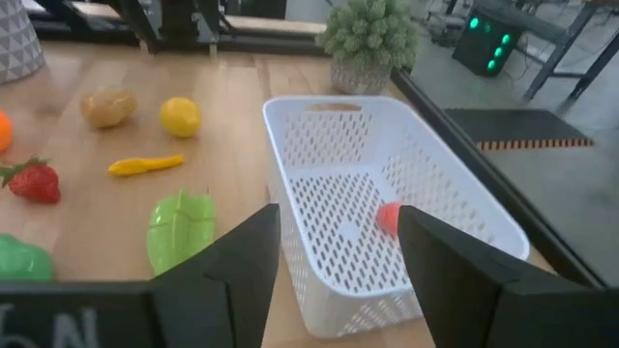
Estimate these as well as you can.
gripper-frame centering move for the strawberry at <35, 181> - left by 23.3 centimeters; down by 4.0 centimeters
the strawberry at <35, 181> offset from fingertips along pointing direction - 13.9 centimeters
